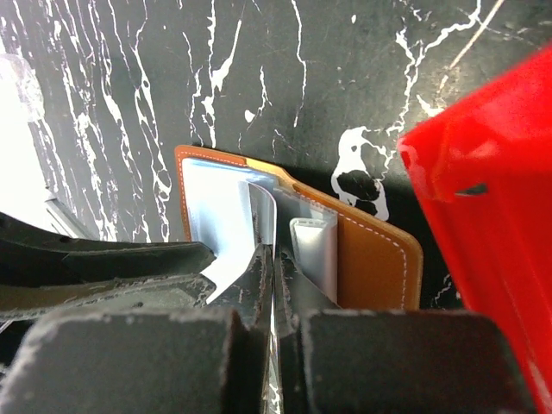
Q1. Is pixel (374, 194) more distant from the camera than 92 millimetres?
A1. yes

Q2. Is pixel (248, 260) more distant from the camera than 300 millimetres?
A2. no

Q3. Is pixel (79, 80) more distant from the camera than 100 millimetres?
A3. yes

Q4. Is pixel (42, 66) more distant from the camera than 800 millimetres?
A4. no

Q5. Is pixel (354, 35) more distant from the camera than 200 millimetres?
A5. no

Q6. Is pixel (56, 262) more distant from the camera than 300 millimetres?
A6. no

